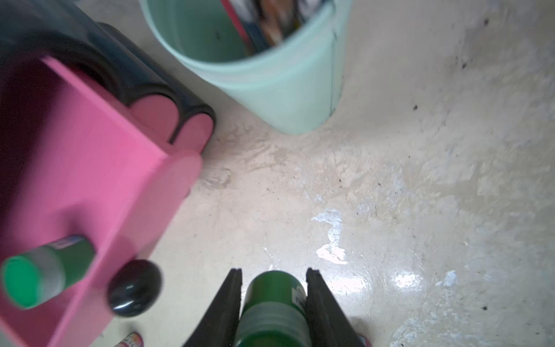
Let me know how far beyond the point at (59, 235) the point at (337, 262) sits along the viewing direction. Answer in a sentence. That's about 2.6 inches.
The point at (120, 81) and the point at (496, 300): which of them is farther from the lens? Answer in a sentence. That's the point at (496, 300).
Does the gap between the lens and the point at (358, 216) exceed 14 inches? nope
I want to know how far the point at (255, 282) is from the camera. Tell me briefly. Roughly 3.5 inches from the viewpoint.
